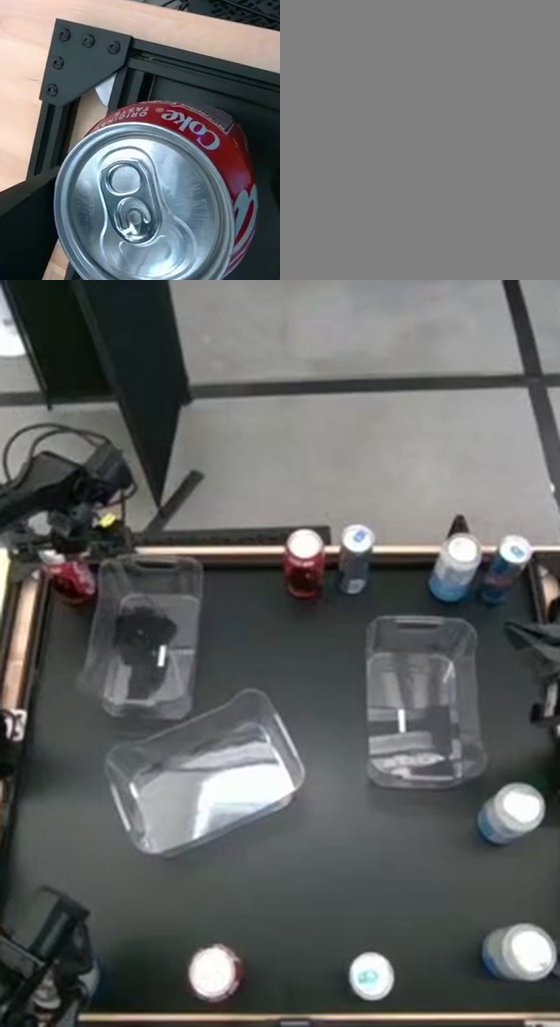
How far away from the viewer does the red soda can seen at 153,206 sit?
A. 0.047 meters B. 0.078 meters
B
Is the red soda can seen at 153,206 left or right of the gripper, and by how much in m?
0.008 meters to the left
